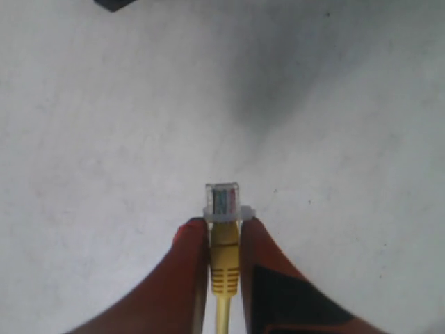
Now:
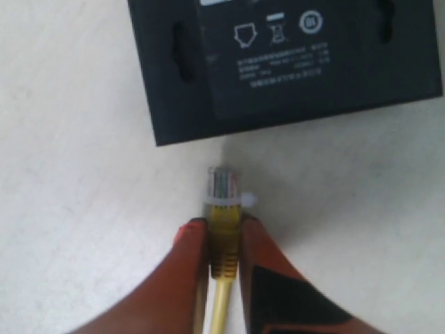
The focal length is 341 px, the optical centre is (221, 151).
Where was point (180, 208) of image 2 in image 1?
[129, 87]
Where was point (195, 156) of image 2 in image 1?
[129, 42]
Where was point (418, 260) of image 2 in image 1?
[313, 81]
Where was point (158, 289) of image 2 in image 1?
on the gripper
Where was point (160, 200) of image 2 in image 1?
[112, 85]
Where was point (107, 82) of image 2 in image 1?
out of view
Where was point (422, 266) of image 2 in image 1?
[317, 86]
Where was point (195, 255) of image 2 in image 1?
on the gripper
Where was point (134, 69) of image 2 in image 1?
out of view
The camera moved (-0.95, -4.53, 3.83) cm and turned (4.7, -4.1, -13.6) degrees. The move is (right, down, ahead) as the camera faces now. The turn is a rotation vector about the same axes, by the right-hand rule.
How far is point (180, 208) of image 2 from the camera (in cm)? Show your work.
Match in image 1: (129, 87)
Lens distortion: small
Corrected for the turn = (129, 87) rotated by (-4.7, 4.1, 13.6) degrees = (169, 100)
Shift in y = 100 − 208 = -108 px
Pixels from centre = 100 − 151 = -51 px
Depth = (focal length × move down − pixels from centre × move ahead) / shift = (341 × (-4.53) − (-51) × 3.83) / (-108) = (-1544.73 − (-195.33)) / (-108) = -1349.4 / (-108) = 12.5 cm
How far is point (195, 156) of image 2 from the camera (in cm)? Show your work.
Match in image 1: (129, 42)
Lens distortion: small
Corrected for the turn = (129, 42) rotated by (-4.7, 4.1, 13.6) degrees = (180, 58)
Shift in y = 58 − 156 = -98 px
Pixels from centre = 58 − 151 = -93 px
Depth = (focal length × move down − pixels from centre × move ahead) / shift = (341 × (-4.53) − (-93) × 3.83) / (-98) = (-1544.73 − (-356.19)) / (-98) = -1188.54 / (-98) = 12.1 cm
